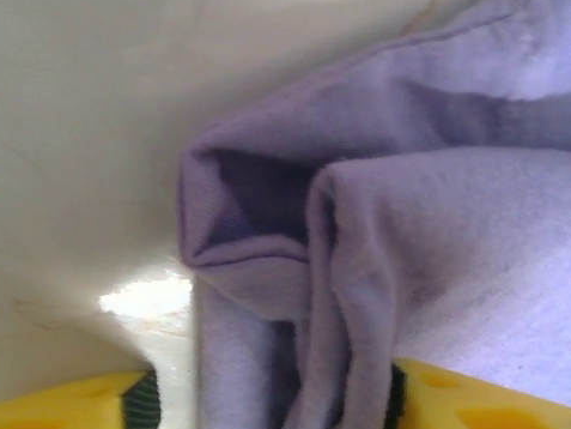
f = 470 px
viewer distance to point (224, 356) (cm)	8.5
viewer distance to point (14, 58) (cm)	5.9
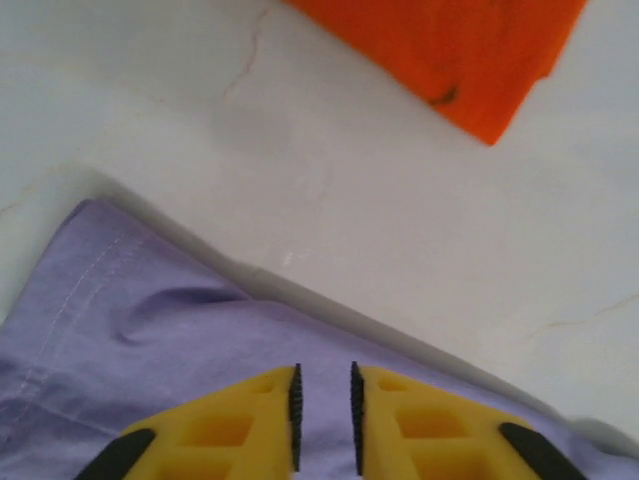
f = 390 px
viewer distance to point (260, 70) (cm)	14.4
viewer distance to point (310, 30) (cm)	14.3
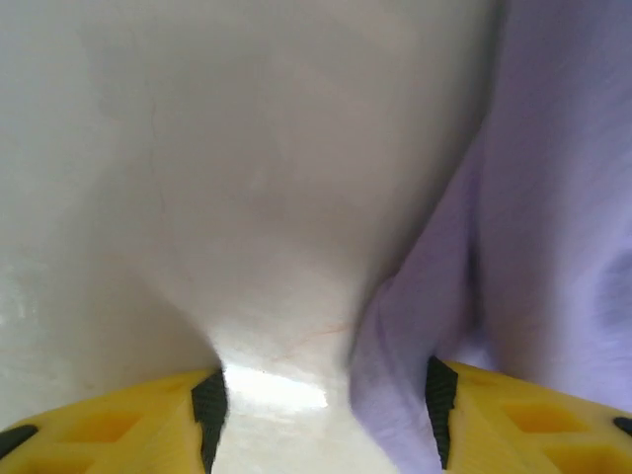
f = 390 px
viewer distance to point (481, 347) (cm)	9.3
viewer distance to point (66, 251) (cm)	7.1
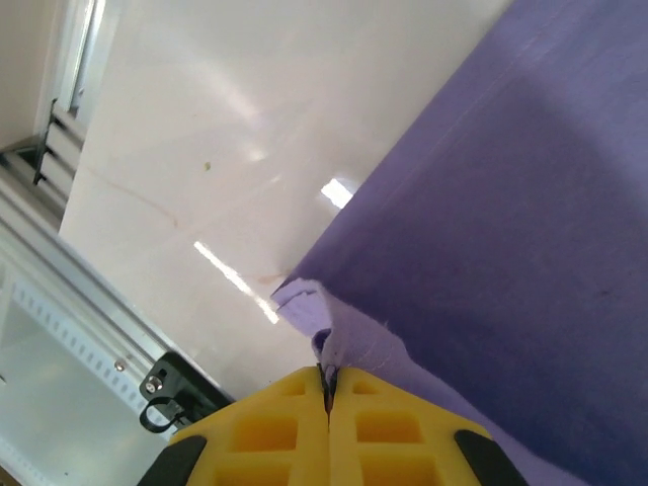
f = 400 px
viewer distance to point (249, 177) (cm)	22.1
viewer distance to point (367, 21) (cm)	16.6
